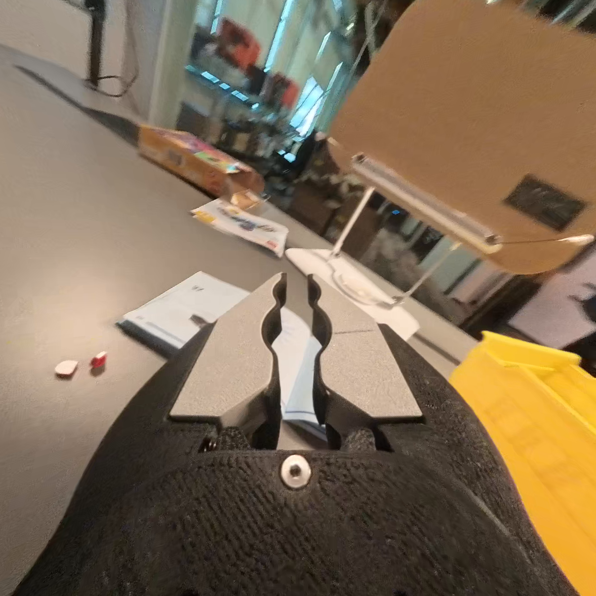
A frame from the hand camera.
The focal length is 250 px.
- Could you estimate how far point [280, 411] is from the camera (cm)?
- 17.6 cm
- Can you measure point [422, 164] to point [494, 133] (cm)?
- 8.1 cm
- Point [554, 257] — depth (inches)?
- 11.2 in
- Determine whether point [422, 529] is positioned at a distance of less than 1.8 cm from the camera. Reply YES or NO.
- NO
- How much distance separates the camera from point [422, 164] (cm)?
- 32.3 cm
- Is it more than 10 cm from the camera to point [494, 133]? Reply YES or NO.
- YES
